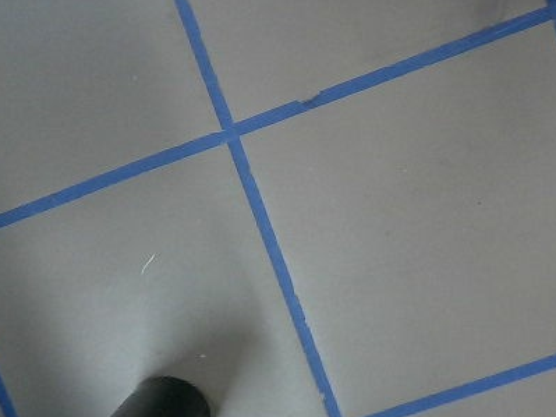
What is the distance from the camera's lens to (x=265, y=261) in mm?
477

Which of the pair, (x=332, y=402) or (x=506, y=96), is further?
(x=332, y=402)

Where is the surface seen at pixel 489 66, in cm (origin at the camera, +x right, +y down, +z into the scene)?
(14.8, -10.0, 44.4)

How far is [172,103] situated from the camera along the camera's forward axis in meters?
0.475

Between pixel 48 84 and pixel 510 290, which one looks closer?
pixel 510 290

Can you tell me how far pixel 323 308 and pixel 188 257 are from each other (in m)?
0.107

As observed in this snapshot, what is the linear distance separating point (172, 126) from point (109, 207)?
77mm

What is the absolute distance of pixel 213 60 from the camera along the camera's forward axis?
0.468 metres

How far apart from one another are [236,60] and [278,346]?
21.2 cm

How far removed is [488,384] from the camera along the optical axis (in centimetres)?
46.4

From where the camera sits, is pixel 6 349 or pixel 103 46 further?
pixel 6 349

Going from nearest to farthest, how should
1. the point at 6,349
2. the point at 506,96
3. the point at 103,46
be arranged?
the point at 506,96, the point at 103,46, the point at 6,349

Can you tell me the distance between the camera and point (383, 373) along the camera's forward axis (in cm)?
47.3

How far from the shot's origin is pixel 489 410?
46.5 centimetres

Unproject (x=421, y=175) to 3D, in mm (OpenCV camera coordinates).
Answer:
(103, -24, 456)

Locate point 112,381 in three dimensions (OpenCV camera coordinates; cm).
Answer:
(-12.7, 13.3, 50.1)

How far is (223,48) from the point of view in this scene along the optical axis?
0.467 metres

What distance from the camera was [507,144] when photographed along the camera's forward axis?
44.7 centimetres

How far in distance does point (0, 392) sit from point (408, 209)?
345mm

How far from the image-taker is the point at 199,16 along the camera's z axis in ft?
1.532

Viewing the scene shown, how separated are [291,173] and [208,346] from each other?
14.5cm

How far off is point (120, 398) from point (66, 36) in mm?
272

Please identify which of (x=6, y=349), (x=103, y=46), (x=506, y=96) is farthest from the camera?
(x=6, y=349)
